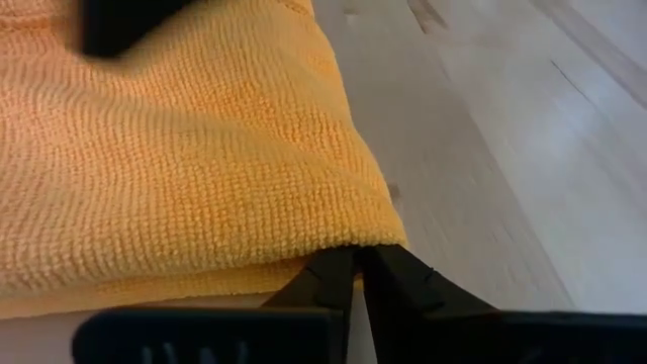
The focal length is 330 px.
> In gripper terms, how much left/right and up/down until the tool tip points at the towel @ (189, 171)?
left by 4.9 cm; up by 2.7 cm
